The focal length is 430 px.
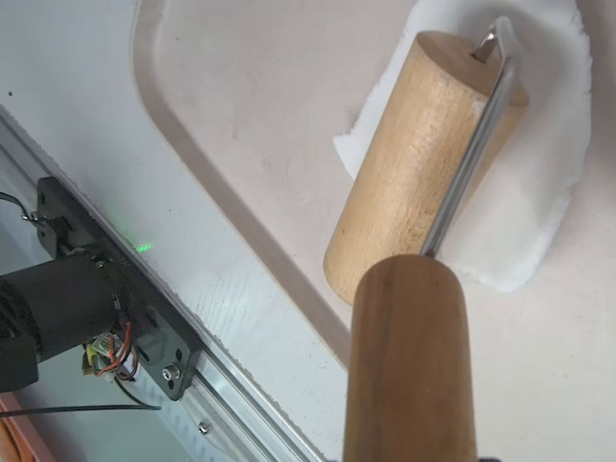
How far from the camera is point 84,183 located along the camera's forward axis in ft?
1.210

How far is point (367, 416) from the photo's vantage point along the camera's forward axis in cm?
7.7

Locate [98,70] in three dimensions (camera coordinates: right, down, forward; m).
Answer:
(-0.134, -0.099, 0.307)

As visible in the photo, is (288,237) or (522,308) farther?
(288,237)

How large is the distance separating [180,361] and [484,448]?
0.759ft

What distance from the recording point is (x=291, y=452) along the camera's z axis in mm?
303

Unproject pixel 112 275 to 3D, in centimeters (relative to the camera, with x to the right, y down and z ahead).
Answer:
(-15.0, 3.3, 37.0)

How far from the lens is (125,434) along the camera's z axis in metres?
0.466

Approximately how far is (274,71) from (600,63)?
139mm

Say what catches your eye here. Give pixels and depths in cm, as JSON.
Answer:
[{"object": "pale wooden cylinder roller", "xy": [407, 161], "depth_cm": 12.9}]

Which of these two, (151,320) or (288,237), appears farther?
(151,320)

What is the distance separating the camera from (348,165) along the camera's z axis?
0.195 metres

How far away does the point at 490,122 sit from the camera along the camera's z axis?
10.7cm

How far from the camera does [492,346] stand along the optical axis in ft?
0.590

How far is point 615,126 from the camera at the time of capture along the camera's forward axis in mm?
128

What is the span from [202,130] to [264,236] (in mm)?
67

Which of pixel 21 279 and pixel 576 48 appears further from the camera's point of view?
pixel 21 279

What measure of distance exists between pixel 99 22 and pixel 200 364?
229 mm
